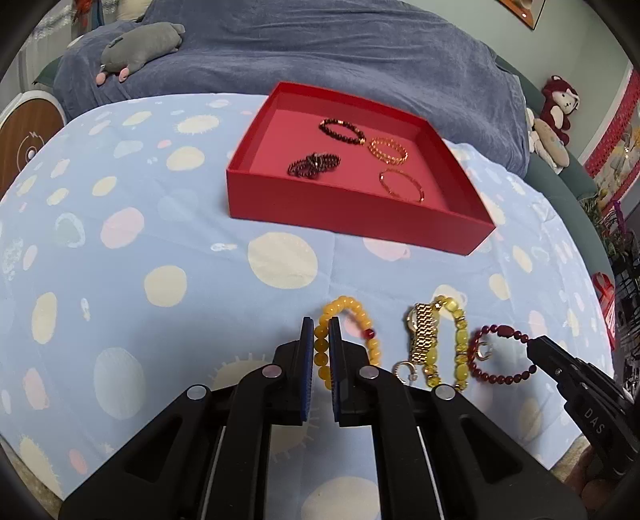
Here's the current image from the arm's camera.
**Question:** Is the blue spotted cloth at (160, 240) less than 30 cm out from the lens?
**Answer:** yes

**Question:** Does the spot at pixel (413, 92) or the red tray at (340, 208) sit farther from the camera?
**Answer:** That would be the spot at pixel (413, 92).

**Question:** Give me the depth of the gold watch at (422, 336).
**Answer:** That's 16.0 cm.

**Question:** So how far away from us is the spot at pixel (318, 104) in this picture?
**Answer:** The depth is 31.5 cm.

